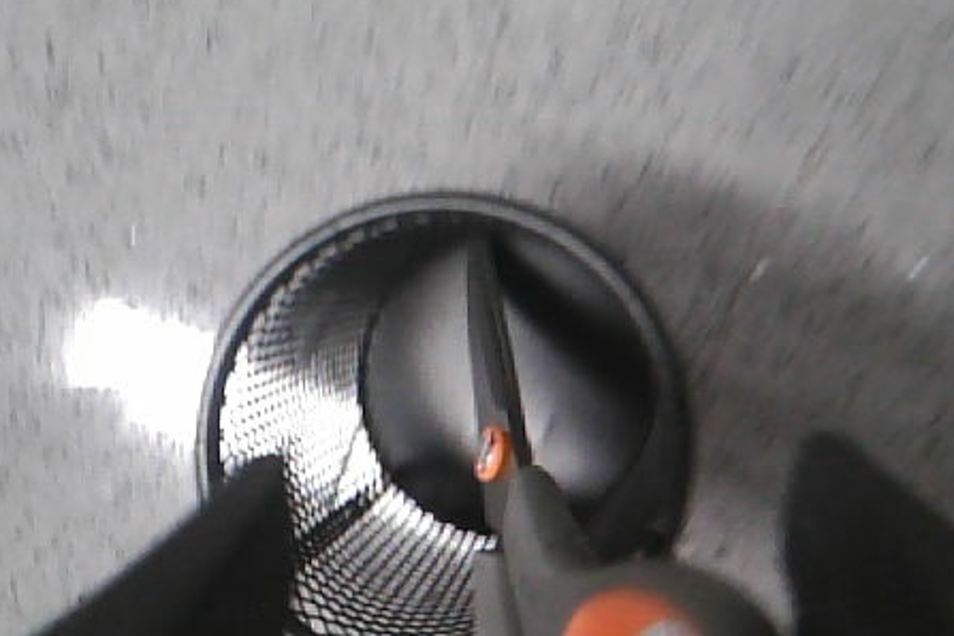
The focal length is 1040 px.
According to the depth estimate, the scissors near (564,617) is 91 mm from the camera.
